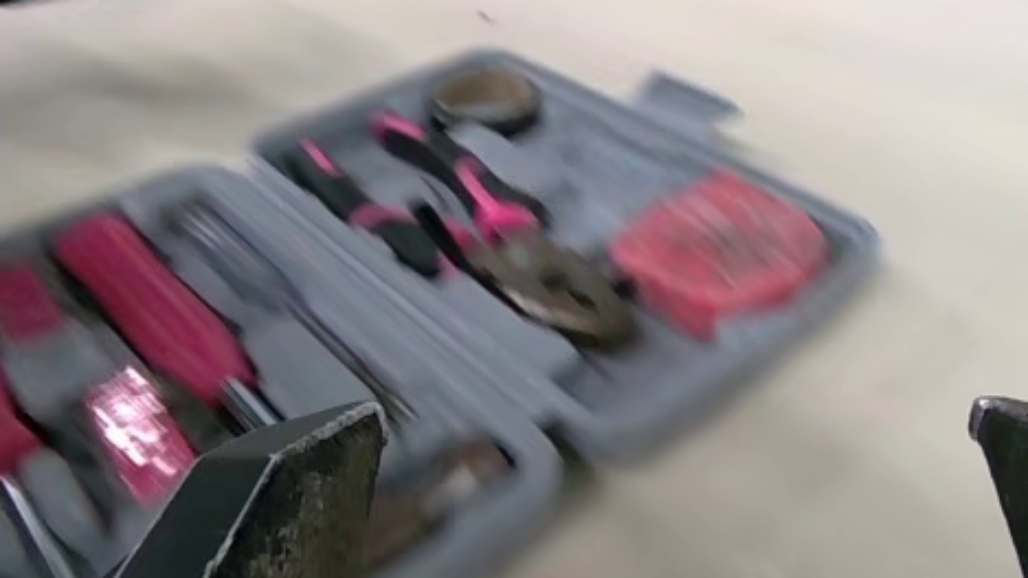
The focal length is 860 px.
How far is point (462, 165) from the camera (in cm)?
29.8
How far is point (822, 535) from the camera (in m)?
0.20
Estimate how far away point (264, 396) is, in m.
0.22
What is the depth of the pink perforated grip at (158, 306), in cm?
23.5
